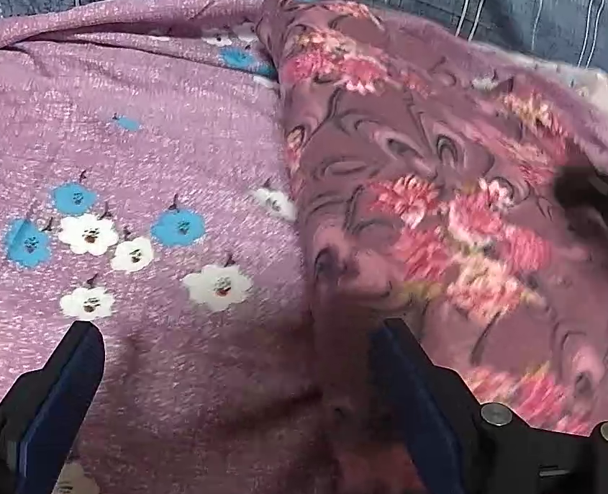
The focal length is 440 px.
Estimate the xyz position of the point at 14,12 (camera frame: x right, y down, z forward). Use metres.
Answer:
(-0.212, -0.174, 0.246)

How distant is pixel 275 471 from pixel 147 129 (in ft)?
0.613

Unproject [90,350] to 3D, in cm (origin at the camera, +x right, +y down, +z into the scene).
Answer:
(-5.1, 2.6, 9.8)

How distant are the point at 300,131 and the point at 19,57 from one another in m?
0.216

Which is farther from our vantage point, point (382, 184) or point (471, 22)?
point (471, 22)

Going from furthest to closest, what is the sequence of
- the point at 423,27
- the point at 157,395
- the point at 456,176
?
the point at 423,27, the point at 456,176, the point at 157,395

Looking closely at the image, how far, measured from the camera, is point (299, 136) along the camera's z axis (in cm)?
20.1

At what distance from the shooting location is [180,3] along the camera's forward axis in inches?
10.20

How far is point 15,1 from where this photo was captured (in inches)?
9.50

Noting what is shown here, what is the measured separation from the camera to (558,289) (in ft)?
0.558

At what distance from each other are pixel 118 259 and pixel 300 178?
0.285 ft

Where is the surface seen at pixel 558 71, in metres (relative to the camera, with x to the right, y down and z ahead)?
(0.261, -0.162, 0.365)

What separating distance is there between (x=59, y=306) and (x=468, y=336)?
0.155 m

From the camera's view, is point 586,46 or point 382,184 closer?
point 382,184

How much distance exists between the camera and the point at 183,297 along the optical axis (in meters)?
0.176

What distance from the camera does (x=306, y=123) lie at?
201 mm

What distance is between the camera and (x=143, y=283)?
0.575 ft

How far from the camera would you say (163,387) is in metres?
0.150

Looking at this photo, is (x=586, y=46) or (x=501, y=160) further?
(x=586, y=46)

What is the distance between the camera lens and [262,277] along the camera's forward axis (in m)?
0.192

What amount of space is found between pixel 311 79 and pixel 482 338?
0.144 metres

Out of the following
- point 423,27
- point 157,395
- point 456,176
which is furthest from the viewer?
point 423,27

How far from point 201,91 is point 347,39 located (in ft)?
0.324
